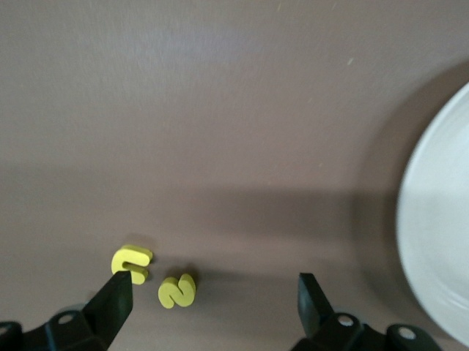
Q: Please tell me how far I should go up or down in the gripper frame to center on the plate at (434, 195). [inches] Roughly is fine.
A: Up 2 in.
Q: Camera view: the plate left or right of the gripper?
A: Right.
